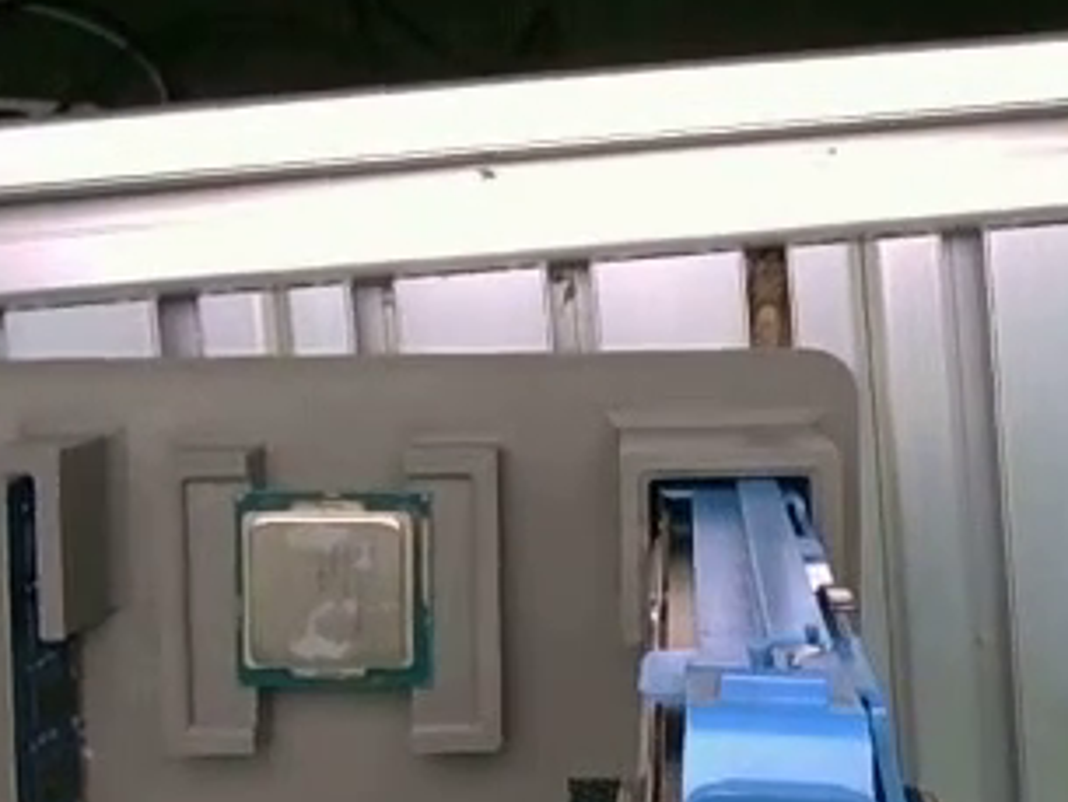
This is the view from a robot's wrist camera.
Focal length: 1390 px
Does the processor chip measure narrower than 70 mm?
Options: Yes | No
Yes
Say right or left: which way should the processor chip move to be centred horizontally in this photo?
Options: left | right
right
